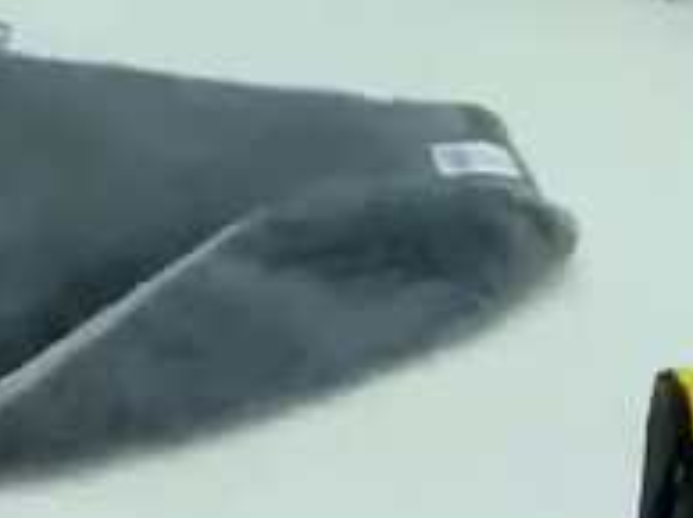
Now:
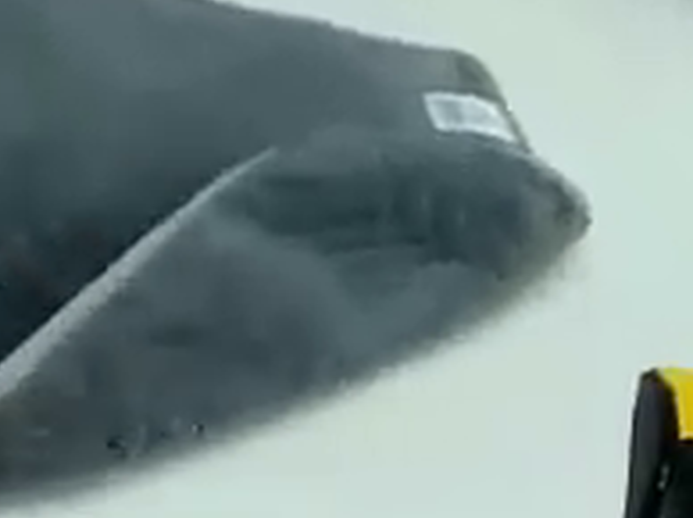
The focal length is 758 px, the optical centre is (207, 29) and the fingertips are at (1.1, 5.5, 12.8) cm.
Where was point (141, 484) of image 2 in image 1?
[156, 464]
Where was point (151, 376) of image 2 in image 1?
[158, 379]
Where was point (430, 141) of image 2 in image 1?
[425, 183]
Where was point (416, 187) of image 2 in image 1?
[401, 222]
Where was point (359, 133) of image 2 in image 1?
[352, 183]
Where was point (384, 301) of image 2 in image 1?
[372, 315]
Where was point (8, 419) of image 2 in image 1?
[30, 410]
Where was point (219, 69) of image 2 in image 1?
[242, 140]
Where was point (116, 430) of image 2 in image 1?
[130, 418]
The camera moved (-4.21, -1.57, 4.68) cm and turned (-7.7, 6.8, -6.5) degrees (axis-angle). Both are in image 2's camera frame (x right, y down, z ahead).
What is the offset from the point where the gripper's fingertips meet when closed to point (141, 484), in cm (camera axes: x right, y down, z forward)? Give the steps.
In image 1: (156, 464)
Lens distortion: noticeable, but triangulation still works here
Without the rotation = (156, 464) rotated by (7.7, -6.8, 6.5) degrees = (29, 331)
Disparity in y = 331 - 484 = -153 px
Pixels from centre = 331 - 29 = 302 px
Depth = (focal length * move down - pixels from centre * move ahead) / disparity = (758 * (-1.57) - 302 * 4.68) / (-153) = (-1190.06 - 1413.36) / (-153) = -2603.42 / (-153) = 17.0 cm
Right of the camera ≈ -1.7 cm
Down from the camera ≈ 11.8 cm
From the fingertips = (right, down, depth) - fingertips = (-1.7, 11.8, 17.0) - (1.1, 5.5, 12.8) = (-2.8, 6.3, 4.2) cm
Is that point where the fingertips would close? no
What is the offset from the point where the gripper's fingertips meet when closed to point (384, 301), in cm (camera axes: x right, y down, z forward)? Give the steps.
In image 1: (372, 315)
Lens distortion: noticeable, but triangulation still works here
Without the rotation = (372, 315) rotated by (7.7, -6.8, 6.5) degrees = (249, 211)
Disparity in x = 249 - 384 = -135 px
Pixels from centre = 249 - 207 = 42 px
Depth = (focal length * move right - pixels from centre * move ahead) / disparity = (758 * (-4.21) - 42 * 4.68) / (-135) = (-3191.18 - 196.56) / (-135) = -3387.74 / (-135) = 25.1 cm
Right of the camera ≈ 6.3 cm
Down from the camera ≈ 9.6 cm
From the fingertips = (right, down, depth) - fingertips = (6.3, 9.6, 25.1) - (1.1, 5.5, 12.8) = (5.2, 4.1, 12.3) cm
Is that point where the fingertips would close? no
